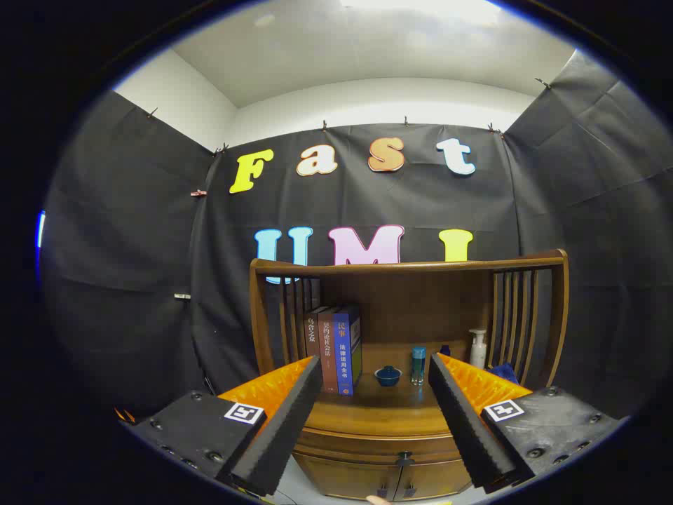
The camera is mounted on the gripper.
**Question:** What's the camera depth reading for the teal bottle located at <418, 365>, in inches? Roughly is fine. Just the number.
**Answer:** 21

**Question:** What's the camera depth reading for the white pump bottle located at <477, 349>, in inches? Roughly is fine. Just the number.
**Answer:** 19

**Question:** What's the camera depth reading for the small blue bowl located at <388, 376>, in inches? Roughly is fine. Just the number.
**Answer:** 21

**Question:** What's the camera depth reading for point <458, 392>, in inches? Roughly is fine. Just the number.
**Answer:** 3

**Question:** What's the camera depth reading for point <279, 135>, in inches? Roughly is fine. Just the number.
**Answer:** 56

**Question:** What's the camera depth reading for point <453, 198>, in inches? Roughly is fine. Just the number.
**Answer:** 39

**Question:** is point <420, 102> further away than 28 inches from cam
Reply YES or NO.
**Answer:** YES.

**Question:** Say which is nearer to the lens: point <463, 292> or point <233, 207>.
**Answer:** point <463, 292>

